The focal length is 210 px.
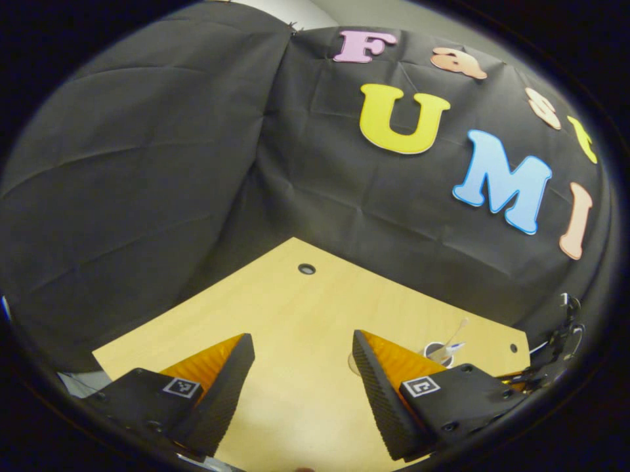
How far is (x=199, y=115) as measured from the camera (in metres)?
0.597

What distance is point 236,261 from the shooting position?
3.750 feet

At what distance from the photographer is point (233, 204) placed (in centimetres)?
100.0

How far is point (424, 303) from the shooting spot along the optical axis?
63.9 centimetres

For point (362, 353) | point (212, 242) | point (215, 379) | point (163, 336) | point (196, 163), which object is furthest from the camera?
point (212, 242)

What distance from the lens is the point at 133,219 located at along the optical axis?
545 mm

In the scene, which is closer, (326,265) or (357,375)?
(357,375)

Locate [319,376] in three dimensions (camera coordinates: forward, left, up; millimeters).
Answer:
(328, -12, -316)

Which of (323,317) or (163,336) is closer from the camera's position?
(163,336)

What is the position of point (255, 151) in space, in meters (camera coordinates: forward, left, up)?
(0.956, 0.297, 0.492)

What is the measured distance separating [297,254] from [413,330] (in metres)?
0.505

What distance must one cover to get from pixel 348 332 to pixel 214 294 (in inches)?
14.09

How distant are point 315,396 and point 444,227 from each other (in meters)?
0.746

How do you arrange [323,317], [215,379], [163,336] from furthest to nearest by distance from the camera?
[323,317] → [163,336] → [215,379]

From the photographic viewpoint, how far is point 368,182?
0.782m

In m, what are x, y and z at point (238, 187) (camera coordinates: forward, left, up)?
(0.980, 0.382, 0.278)

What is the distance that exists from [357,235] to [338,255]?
0.132m

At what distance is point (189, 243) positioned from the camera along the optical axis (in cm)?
84.3

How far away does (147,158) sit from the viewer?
1.664 ft

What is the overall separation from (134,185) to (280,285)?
2.090 feet

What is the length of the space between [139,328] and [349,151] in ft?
3.079

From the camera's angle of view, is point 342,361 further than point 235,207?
No

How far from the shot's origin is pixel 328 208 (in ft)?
2.853
